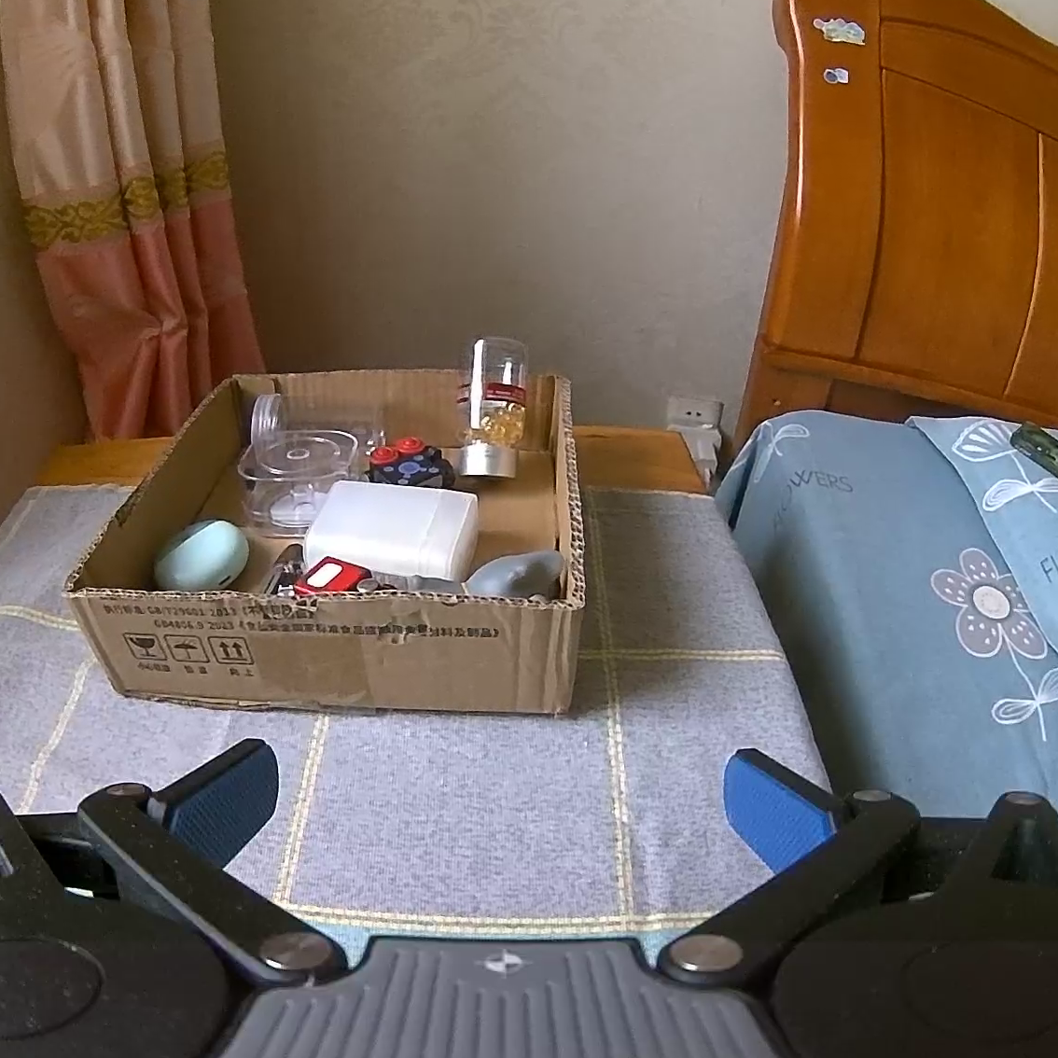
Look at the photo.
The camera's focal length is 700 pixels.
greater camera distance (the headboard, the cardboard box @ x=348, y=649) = the headboard
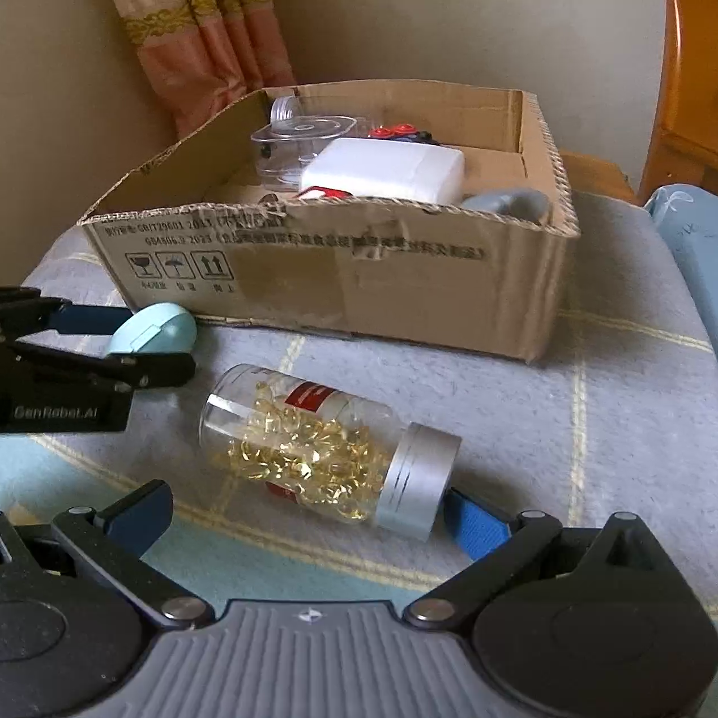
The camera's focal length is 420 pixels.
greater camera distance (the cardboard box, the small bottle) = the cardboard box
